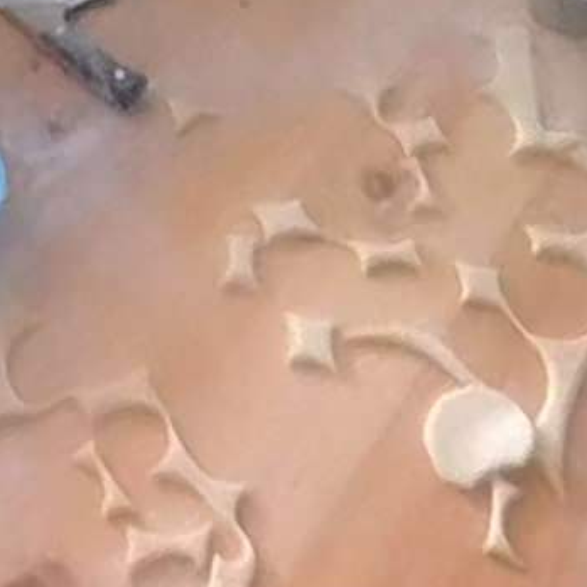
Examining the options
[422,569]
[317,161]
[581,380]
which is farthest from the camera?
[317,161]

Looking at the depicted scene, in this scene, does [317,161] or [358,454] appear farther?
[317,161]

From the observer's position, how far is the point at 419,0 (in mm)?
834

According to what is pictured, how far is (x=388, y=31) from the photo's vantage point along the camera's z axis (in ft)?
2.650

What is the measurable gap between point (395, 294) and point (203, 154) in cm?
17.0

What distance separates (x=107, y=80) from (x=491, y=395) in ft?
1.136

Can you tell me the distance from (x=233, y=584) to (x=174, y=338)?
154mm

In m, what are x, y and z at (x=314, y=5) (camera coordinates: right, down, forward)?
(0.017, -0.233, 0.817)

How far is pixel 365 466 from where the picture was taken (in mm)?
589

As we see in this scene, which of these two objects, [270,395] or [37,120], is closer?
[270,395]

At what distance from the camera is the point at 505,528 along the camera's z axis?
573 mm

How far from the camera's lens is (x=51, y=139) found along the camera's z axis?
2.338 ft

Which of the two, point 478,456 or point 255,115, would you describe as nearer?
point 478,456

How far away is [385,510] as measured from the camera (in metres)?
0.576

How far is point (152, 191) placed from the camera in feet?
2.259

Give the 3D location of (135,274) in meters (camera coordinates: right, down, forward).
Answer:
(-0.099, -0.012, 0.646)

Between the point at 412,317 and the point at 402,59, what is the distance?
0.793 feet

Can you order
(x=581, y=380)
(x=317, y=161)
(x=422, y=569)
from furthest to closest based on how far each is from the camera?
(x=317, y=161)
(x=581, y=380)
(x=422, y=569)

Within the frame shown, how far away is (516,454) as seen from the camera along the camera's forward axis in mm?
592

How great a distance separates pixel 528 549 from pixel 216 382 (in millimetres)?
199

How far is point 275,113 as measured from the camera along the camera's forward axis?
0.743 metres

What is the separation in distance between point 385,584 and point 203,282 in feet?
0.704

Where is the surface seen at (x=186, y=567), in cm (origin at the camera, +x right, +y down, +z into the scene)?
(-5.6, 14.3, 54.7)
